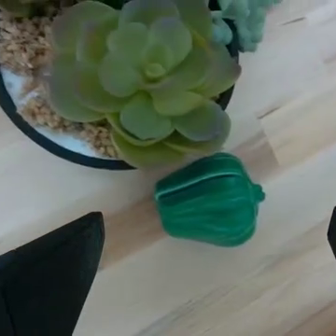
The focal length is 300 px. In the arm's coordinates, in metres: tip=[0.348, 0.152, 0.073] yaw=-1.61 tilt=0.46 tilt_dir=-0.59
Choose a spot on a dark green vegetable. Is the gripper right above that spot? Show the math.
Dark green vegetable: pixel (209, 198)
Where the gripper would land: (184, 212)
Gap right in the image ≈ 0.011 m
Gap up in the image ≈ 0.007 m
Image right, in the arm's axes = (cos(yaw), sin(yaw)) = (cos(-1.61), sin(-1.61)) = (-0.039, -0.999)
Image up, in the arm's axes = (-sin(yaw), cos(yaw)) = (0.999, -0.039)
Move = gap right · image right + gap up · image up = 0.011 · (-0.039, -0.999) + 0.007 · (0.999, -0.039) = (0.007, -0.011) m
New position = tip + move = (0.348, 0.152) + (0.007, -0.011) = (0.355, 0.141) m
Length of the move = √(0.007² + (-0.011)²) = 0.013 m
Lined up (within 0.02 m)? 0.013 < 0.02, so yes
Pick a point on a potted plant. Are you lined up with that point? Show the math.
Potted plant: pixel (138, 85)
Where the gripper would land: (184, 212)
Gap right in the image ≈ -0.028 m
Gap up in the image ≈ 0.048 m
Image right, in the arm's axes = (cos(yaw), sin(yaw)) = (cos(-1.61), sin(-1.61)) = (-0.039, -0.999)
Image up, in the arm's axes = (-sin(yaw), cos(yaw)) = (0.999, -0.039)
Move = gap right · image right + gap up · image up = -0.028 · (-0.039, -0.999) + 0.048 · (0.999, -0.039) = (0.049, 0.026) m
New position = tip + move = (0.348, 0.152) + (0.049, 0.026) = (0.397, 0.178) m
Length of the move = √(0.049² + 0.026²) = 0.055 m
Lined up (within 0.02 m)? 0.055 ≥ 0.02, so no
